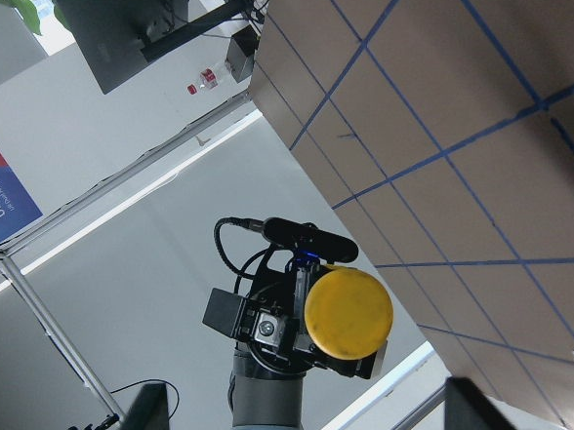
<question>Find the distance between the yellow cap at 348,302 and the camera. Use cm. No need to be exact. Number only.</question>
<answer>20</answer>
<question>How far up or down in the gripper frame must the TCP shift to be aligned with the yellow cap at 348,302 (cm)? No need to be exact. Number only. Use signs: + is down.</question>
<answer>-2</answer>
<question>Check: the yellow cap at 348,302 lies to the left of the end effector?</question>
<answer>no</answer>
